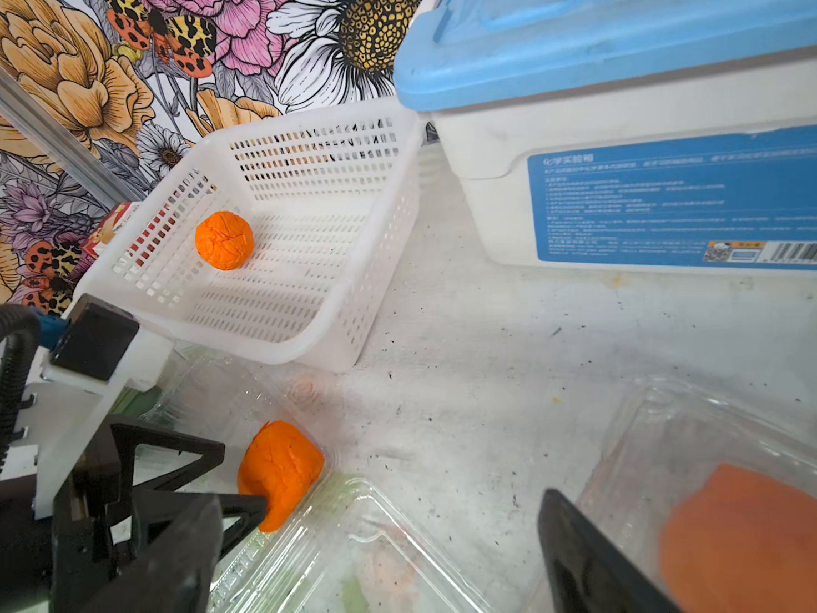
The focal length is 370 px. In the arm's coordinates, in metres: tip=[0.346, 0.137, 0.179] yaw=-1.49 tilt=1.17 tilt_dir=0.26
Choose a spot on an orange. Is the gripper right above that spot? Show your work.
Orange: pixel (776, 535)
Where the gripper would land: (494, 566)
Gap right in the picture ≈ 0.118 m
Gap up in the picture ≈ 0.003 m
Picture right, in the arm's axes = (cos(yaw), sin(yaw)) = (cos(-1.49), sin(-1.49)) = (0.081, -0.997)
Picture up, in the arm's axes = (-sin(yaw), cos(yaw)) = (0.997, 0.081)
Move = gap right × picture right + gap up × picture up = 0.118 × (0.081, -0.997) + 0.003 × (0.997, 0.081) = (0.013, -0.117) m
Goal = tip + move = (0.346, 0.137) + (0.013, -0.117) = (0.359, 0.020) m
Distance to move = √(0.013² + (-0.117)²) = 0.118 m
Lined up (within 0.02 m)? 0.118 ≥ 0.02, so no
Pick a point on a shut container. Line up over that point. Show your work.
Shut container: pixel (719, 453)
Where the gripper would land: (494, 566)
Gap right in the picture ≈ 0.133 m
Gap up in the picture ≈ 0.046 m
Picture right, in the arm's axes = (cos(yaw), sin(yaw)) = (cos(-1.49), sin(-1.49)) = (0.081, -0.997)
Picture up, in the arm's axes = (-sin(yaw), cos(yaw)) = (0.997, 0.081)
Move = gap right × picture right + gap up × picture up = 0.133 × (0.081, -0.997) + 0.046 × (0.997, 0.081) = (0.057, -0.129) m
Goal = tip + move = (0.346, 0.137) + (0.057, -0.129) = (0.403, 0.008) m
Distance to move = √(0.057² + (-0.129)²) = 0.141 m
Lined up already (within 0.02 m)? 0.141 ≥ 0.02, so no
